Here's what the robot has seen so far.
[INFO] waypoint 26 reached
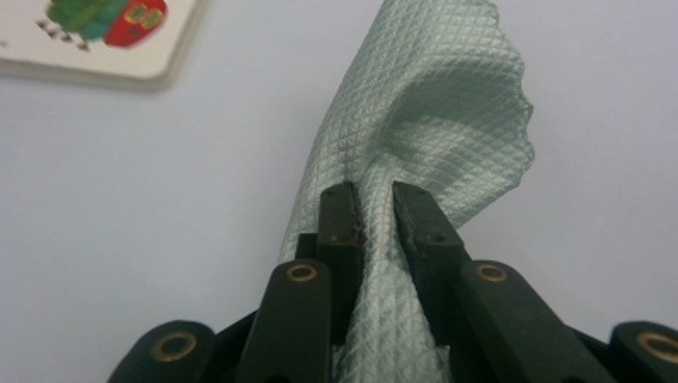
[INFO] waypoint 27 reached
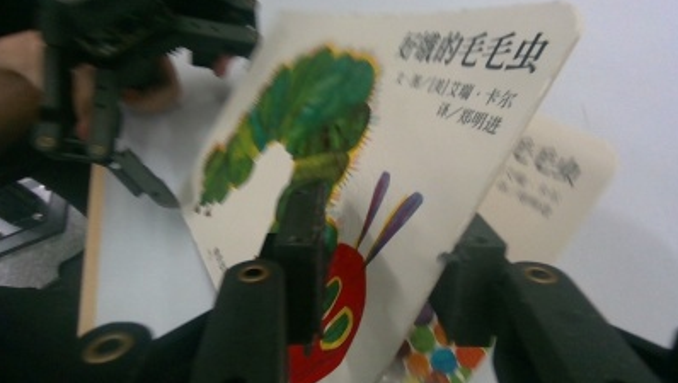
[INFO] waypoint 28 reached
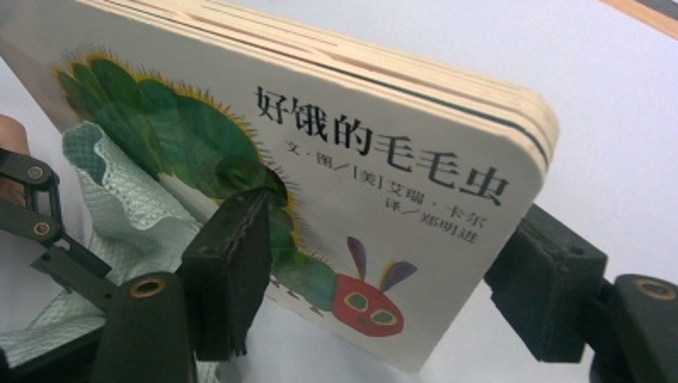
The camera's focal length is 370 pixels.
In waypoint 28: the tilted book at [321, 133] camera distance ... 6.6 centimetres.
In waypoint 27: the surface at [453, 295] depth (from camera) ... 7.7 centimetres.
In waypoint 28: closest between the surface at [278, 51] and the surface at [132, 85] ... The surface at [278, 51].
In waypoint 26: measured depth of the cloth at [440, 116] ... 11.2 centimetres.
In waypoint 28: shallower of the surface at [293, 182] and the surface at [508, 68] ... The surface at [293, 182].
